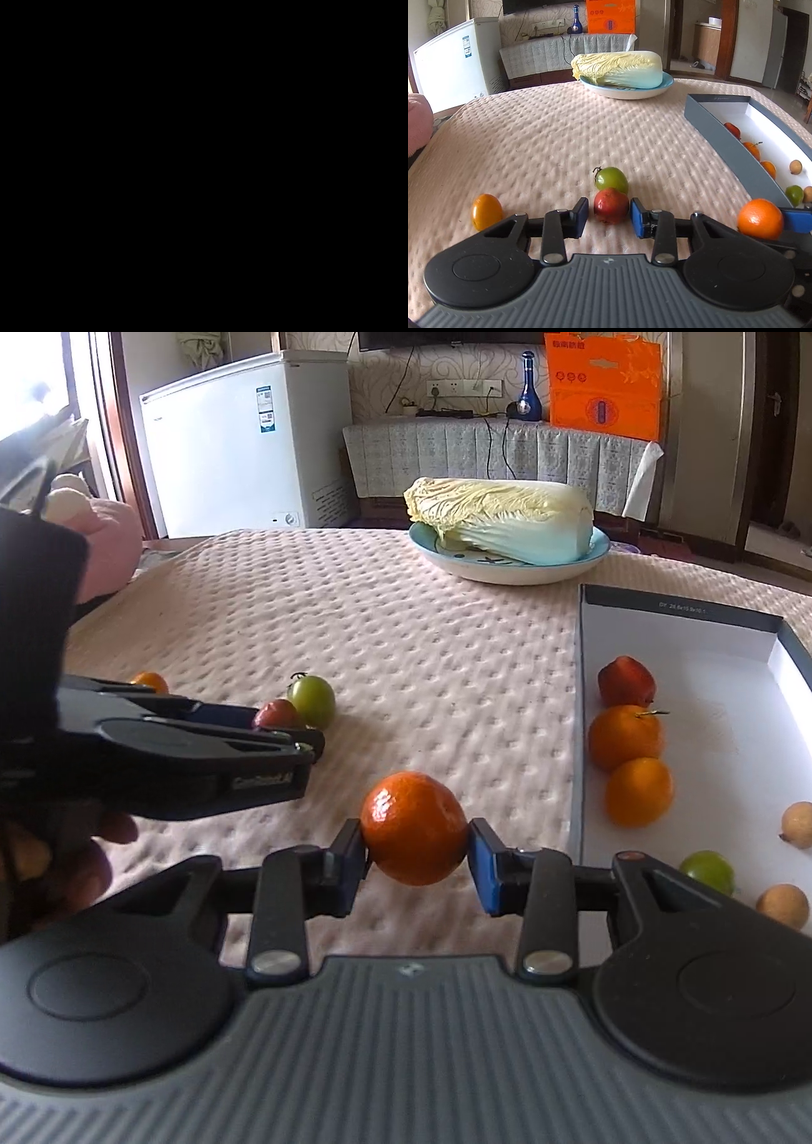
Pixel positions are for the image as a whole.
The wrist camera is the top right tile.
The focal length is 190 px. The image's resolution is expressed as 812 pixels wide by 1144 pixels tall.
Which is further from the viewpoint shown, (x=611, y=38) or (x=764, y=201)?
(x=611, y=38)

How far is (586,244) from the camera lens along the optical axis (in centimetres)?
14.4

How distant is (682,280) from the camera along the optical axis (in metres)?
0.049

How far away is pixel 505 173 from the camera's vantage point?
20.5cm

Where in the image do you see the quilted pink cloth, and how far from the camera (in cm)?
[546,131], 27.1 cm

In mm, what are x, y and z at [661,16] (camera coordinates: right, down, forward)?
(567, -1530, 1546)

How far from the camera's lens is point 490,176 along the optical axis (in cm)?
20.0

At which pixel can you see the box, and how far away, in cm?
(711, 121), 23.3 cm

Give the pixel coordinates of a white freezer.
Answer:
[456,63]

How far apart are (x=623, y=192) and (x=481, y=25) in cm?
179.7

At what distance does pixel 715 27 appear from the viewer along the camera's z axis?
6.681ft

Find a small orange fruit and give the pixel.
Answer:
(486,211)

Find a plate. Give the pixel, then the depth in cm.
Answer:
(627, 92), 31.4 cm

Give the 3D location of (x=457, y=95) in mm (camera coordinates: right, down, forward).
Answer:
(-1409, -580, 1251)

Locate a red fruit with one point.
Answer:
[611, 209]

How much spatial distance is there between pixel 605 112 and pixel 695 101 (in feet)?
0.488

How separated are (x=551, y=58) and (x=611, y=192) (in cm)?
164.8

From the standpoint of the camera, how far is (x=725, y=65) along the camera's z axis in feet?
6.589

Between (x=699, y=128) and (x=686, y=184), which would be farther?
(x=699, y=128)

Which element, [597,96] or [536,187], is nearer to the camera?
[536,187]

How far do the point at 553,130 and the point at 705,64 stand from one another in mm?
3310

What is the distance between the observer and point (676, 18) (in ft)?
8.105

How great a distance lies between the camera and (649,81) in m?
0.353
